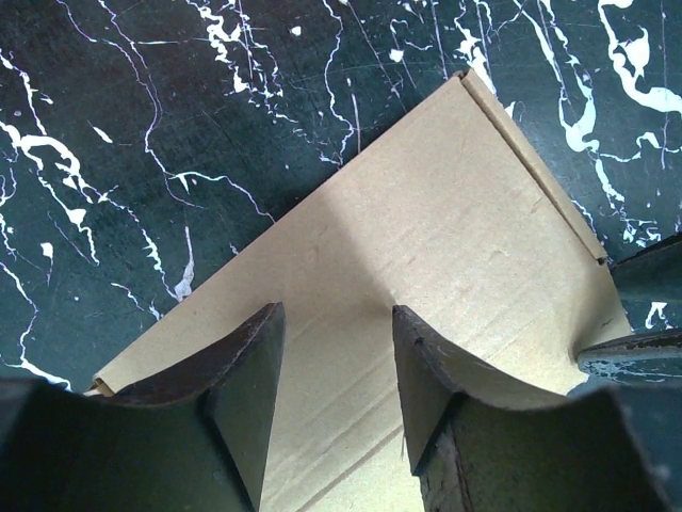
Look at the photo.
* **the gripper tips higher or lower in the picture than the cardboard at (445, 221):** Lower
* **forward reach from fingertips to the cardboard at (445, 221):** 0.029 meters
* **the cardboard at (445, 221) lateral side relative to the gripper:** Right
